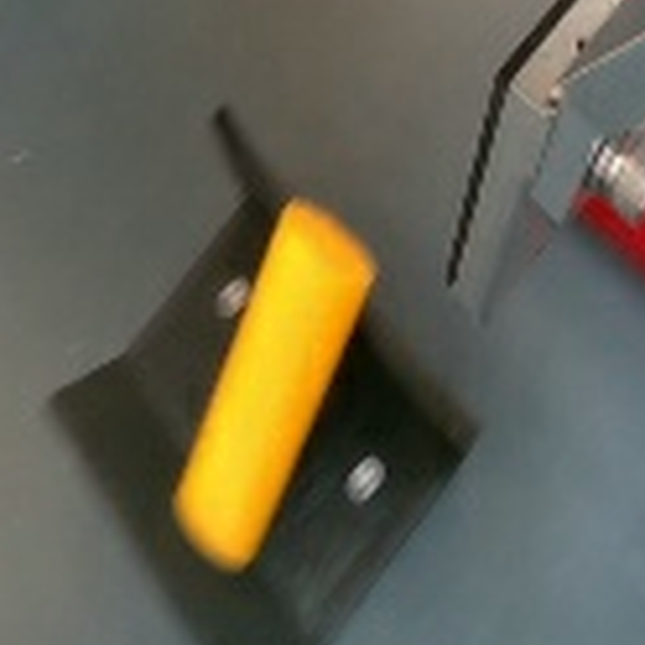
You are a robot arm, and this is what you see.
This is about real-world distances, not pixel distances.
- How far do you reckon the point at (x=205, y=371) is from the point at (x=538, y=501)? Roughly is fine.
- 14 cm.
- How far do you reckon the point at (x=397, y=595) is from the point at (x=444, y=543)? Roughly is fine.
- 2 cm.
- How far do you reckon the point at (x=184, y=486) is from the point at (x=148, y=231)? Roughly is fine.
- 9 cm.
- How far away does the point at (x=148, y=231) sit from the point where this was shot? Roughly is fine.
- 35 cm.
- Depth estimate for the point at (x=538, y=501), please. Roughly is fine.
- 32 cm.
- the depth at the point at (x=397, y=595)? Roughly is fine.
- 32 cm.
